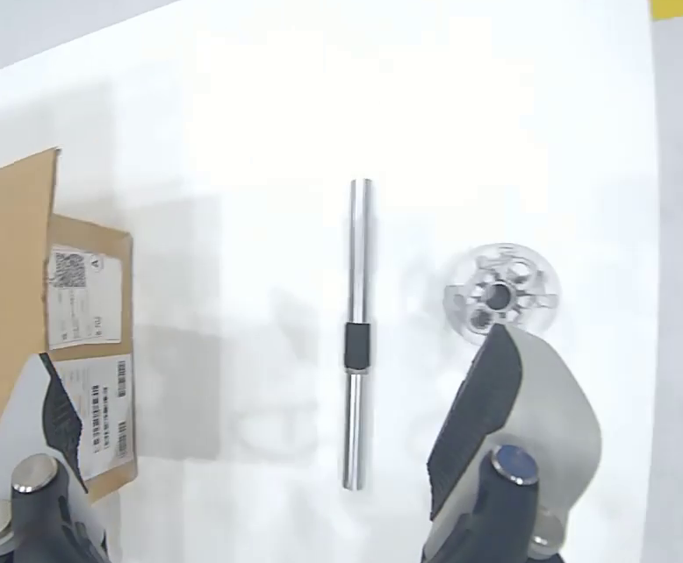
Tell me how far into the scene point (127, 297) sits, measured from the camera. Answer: 36.8cm
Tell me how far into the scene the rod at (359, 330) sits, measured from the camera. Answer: 30.9cm
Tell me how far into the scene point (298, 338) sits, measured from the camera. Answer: 33.3cm
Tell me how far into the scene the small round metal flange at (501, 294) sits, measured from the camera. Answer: 24.5cm
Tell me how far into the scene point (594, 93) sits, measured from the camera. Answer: 28.9cm
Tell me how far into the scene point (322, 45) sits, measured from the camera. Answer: 33.8cm
